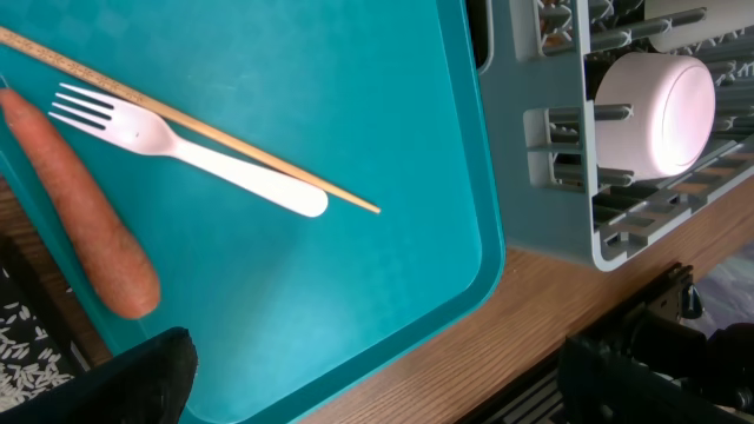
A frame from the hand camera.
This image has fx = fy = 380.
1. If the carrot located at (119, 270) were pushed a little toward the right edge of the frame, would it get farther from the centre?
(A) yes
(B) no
(B) no
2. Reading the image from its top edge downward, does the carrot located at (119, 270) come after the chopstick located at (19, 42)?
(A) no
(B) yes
(B) yes
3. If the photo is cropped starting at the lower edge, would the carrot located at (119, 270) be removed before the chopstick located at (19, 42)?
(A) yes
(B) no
(A) yes
